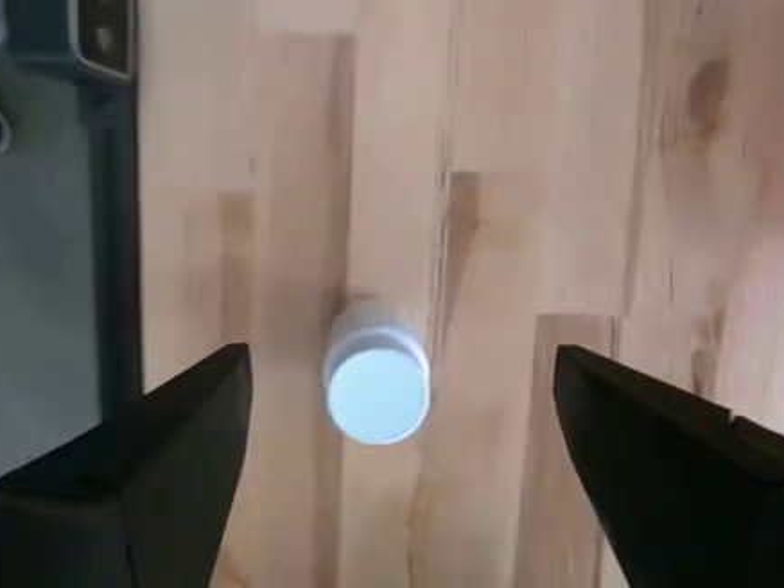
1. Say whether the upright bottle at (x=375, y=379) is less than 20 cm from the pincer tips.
Yes
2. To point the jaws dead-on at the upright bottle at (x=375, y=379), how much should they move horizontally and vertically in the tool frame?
Left by 0.4 cm and down by 5.3 cm
